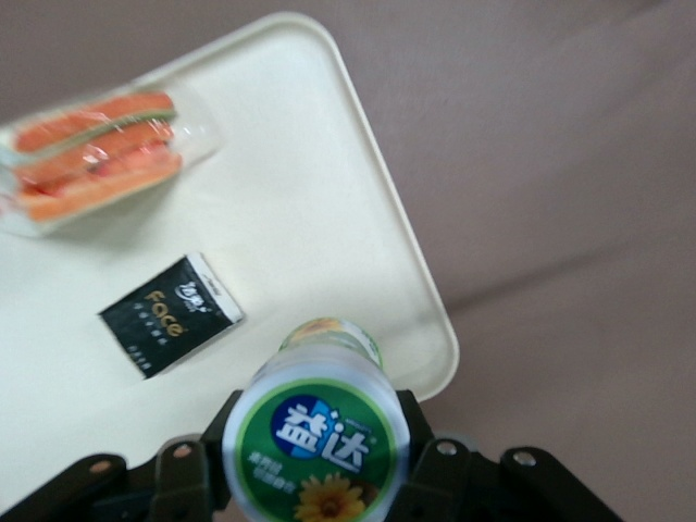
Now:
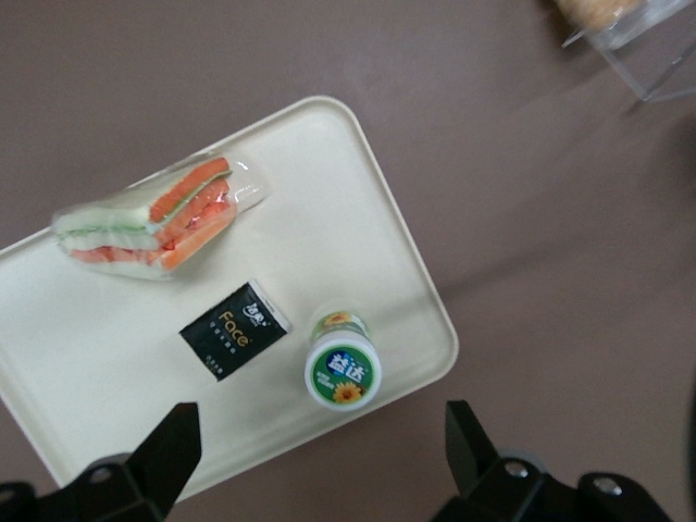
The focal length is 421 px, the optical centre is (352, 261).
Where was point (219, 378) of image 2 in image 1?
[146, 376]
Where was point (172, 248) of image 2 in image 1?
[54, 193]
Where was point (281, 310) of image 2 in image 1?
[231, 294]
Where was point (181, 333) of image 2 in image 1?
[100, 315]
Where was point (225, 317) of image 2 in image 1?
[154, 297]
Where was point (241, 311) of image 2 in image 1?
[174, 291]
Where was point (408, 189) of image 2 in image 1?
[403, 146]
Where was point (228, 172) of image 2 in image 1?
[172, 111]
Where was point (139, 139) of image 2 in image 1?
[65, 68]
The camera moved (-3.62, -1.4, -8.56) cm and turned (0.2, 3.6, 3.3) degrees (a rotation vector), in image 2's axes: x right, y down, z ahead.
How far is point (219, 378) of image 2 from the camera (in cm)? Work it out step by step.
In image 1: (146, 376)
Lens distortion: small
Without the rotation = (146, 376) rotated by (-0.2, -3.6, -3.3) degrees = (119, 394)
Parallax in x = 119 - 219 = -100 px
Pixels from centre = 119 - 352 = -233 px
Depth = (focal length * move right - pixels from centre * move ahead) / parallax = (421 * (-3.62) - (-233) * (-8.56)) / (-100) = (-1524.02 - 1994.48) / (-100) = -3518.5 / (-100) = 35.2 cm
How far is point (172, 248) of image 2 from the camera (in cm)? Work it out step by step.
In image 1: (54, 193)
Lens distortion: small
Without the rotation = (54, 193) rotated by (-0.2, -3.6, -3.3) degrees = (9, 210)
Parallax in x = 9 - 172 = -163 px
Pixels from centre = 9 - 352 = -343 px
Depth = (focal length * move right - pixels from centre * move ahead) / parallax = (421 * (-3.62) - (-343) * (-8.56)) / (-163) = (-1524.02 - 2936.08) / (-163) = -4460.1 / (-163) = 27.4 cm
